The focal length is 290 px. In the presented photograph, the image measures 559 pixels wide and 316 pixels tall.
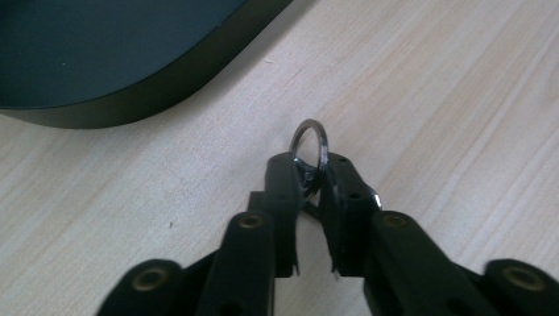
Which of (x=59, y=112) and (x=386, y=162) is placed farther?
(x=386, y=162)

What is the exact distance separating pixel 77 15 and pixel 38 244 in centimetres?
9.5

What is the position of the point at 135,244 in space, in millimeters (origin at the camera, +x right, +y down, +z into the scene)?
(-56, 34, 111)

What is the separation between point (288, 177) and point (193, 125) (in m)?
0.055

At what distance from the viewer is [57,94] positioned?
116mm

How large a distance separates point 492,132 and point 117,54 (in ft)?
0.545

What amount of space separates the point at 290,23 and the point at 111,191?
104mm

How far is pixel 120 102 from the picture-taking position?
9.6cm

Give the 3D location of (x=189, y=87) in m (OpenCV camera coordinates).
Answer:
(-0.035, -0.028, 0.112)

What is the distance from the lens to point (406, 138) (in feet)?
0.403

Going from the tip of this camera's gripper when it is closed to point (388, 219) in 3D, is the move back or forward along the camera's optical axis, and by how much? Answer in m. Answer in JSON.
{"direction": "back", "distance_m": 0.041}

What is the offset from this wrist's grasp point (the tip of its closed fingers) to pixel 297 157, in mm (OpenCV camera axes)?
(-3, -7, 3)

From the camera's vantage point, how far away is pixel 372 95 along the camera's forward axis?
124 mm

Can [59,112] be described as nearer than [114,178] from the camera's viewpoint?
Yes

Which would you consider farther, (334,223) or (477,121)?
(477,121)

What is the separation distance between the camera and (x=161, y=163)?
11.6cm

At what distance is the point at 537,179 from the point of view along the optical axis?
0.124m

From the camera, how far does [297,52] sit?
12.5cm

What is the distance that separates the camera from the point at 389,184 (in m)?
0.120

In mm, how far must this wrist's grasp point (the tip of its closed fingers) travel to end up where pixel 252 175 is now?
22

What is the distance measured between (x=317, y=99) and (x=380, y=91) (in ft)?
0.093

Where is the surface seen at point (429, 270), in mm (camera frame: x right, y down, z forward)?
(29, 22, 55)

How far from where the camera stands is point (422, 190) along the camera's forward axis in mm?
120

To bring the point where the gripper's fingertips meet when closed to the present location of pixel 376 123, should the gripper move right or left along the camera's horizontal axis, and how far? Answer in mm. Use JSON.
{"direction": "right", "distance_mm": 32}

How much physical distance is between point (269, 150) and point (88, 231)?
3.06 inches
